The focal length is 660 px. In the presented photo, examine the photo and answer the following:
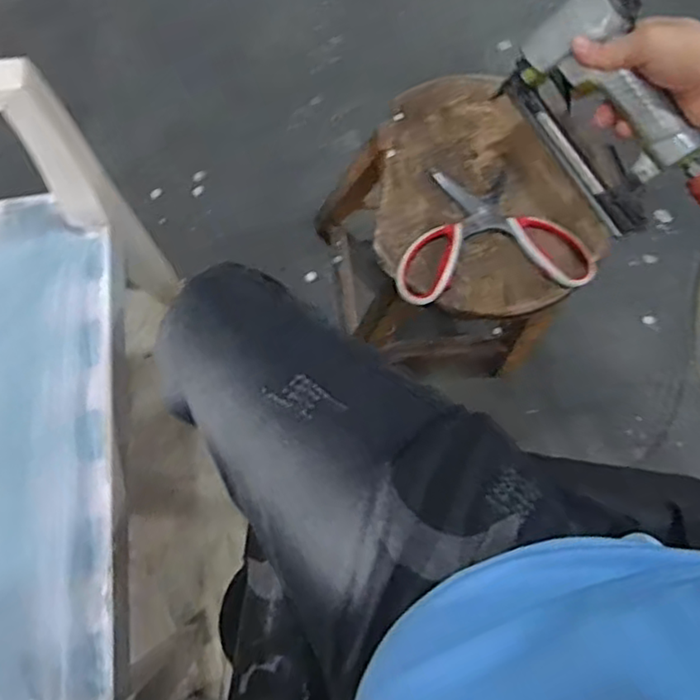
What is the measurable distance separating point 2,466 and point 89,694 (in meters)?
0.206

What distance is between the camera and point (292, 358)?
1.718 ft

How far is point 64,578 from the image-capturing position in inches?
23.08

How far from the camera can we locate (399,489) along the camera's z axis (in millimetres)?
494

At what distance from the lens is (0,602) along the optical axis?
0.587 m

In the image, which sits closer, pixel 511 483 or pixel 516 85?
pixel 511 483

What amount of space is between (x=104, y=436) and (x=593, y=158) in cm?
51.4

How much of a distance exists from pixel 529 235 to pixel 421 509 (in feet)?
1.028

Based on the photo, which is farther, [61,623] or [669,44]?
[61,623]

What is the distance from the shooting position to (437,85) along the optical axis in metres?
0.697

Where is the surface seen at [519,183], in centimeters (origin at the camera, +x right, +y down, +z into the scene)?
(17.5, -17.7, 68.4)

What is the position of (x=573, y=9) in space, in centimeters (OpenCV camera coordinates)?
(18.9, -29.0, 53.9)

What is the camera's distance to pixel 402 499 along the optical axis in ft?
1.616

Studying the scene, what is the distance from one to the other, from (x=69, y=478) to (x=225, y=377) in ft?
0.631

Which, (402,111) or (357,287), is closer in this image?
(402,111)

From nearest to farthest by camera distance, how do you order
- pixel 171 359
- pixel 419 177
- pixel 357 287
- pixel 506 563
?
pixel 506 563
pixel 171 359
pixel 419 177
pixel 357 287

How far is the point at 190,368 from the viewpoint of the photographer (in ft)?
1.810

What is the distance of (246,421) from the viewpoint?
52.6 cm

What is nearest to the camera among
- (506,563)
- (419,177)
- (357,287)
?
(506,563)

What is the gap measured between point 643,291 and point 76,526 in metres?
0.949

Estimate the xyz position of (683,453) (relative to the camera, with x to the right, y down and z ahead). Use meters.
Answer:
(0.497, 0.146, 1.063)

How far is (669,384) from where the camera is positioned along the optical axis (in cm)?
108.2

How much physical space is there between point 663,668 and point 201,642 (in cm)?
83.9
